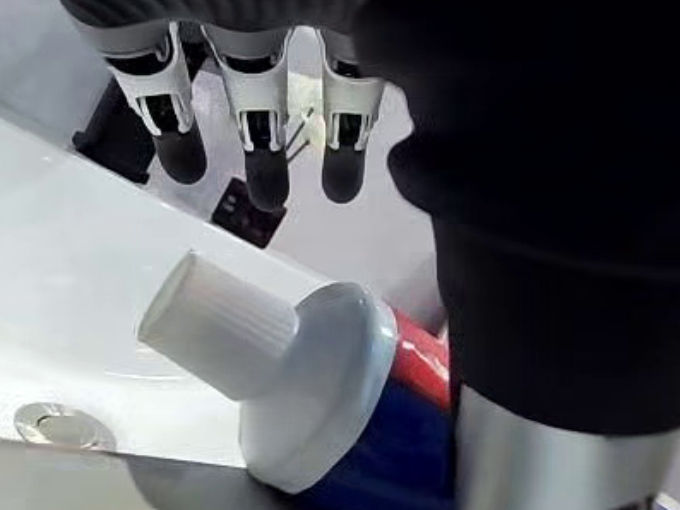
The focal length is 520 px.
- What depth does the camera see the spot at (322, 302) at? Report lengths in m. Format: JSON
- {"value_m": 0.120}
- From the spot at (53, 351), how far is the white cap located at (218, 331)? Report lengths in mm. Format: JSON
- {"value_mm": 269}
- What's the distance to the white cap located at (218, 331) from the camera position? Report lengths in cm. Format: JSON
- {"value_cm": 11.2}
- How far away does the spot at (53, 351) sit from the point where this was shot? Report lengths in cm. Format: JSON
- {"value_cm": 33.0}
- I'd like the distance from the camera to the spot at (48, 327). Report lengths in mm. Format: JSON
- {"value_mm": 327}
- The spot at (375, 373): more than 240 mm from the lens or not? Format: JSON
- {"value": false}
